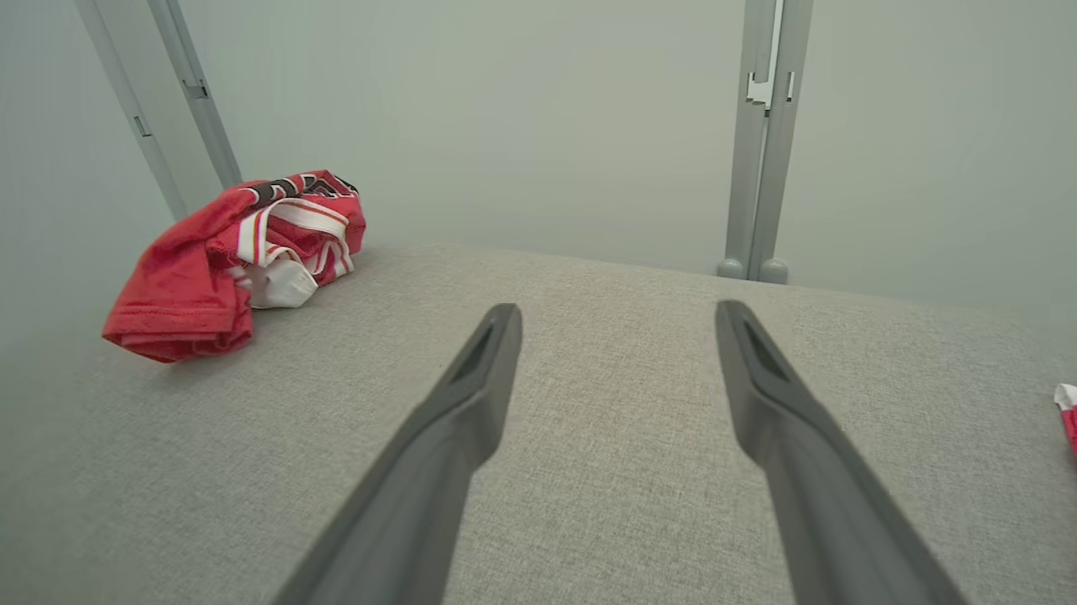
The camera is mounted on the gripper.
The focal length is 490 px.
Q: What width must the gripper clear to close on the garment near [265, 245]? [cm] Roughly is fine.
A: 8 cm
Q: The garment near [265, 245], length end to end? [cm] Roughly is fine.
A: 21 cm
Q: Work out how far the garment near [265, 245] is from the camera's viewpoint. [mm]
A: 333 mm
